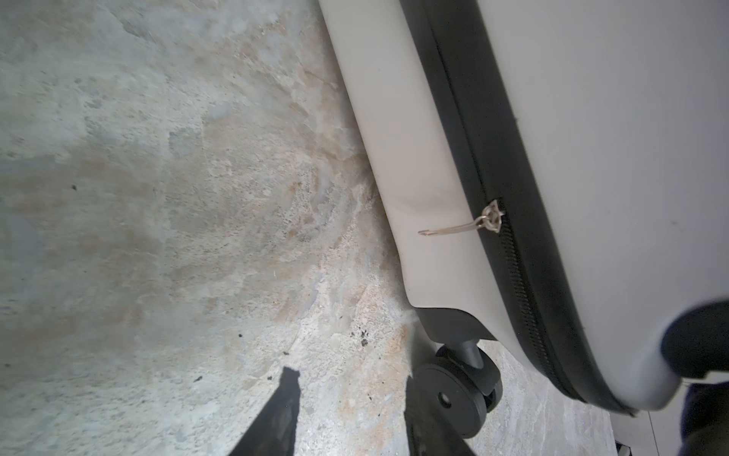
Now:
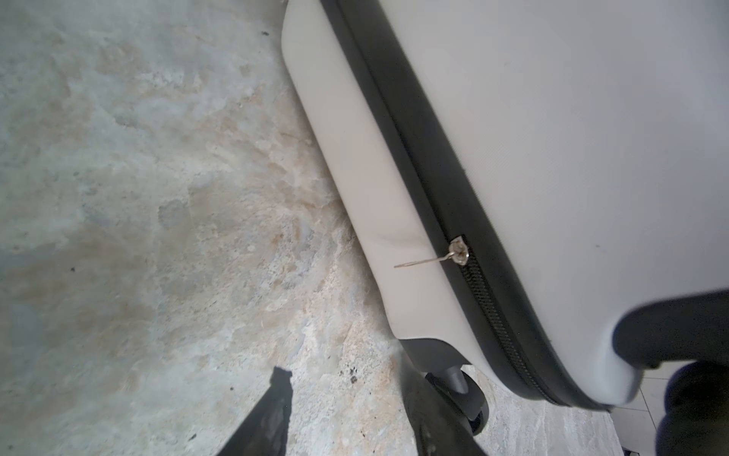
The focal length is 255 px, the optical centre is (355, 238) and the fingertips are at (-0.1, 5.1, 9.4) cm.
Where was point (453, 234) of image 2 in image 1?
[490, 196]
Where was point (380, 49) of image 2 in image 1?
out of view
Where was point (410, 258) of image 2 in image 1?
[437, 224]
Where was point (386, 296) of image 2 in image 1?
[405, 263]
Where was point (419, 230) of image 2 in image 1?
[458, 188]
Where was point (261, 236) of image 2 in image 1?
[277, 181]
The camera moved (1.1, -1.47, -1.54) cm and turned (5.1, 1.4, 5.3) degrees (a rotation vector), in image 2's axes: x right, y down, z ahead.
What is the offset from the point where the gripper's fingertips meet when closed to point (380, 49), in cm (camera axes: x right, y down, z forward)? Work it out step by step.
In image 1: out of view, so can't triangulate
Estimated depth ≈ 15.1 cm
Right of the camera ≈ 1.5 cm
Down from the camera ≈ -10.5 cm
Offset = (right, down, depth) − fingertips = (1.5, -10.5, 15.1) − (-0.1, 5.1, 9.4) = (1.6, -15.6, 5.7) cm
Between the fingers? no
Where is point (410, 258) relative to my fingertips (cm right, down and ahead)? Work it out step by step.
In image 1: (437, 224)
Lens distortion: small, but non-square pixels can throw off triangulation
Estimated depth ≈ 18.7 cm
Right of the camera = (x − centre x) × depth ÷ focal length = (410 − 355) × 18.7 ÷ 255 = 4.0 cm
Down from the camera = (y − centre y) × depth ÷ focal length = (258 − 238) × 18.7 ÷ 255 = 1.5 cm
Offset = (right, down, depth) − fingertips = (4.0, 1.5, 18.7) − (-0.1, 5.1, 9.4) = (4.1, -3.6, 9.3) cm
Between the fingers? no
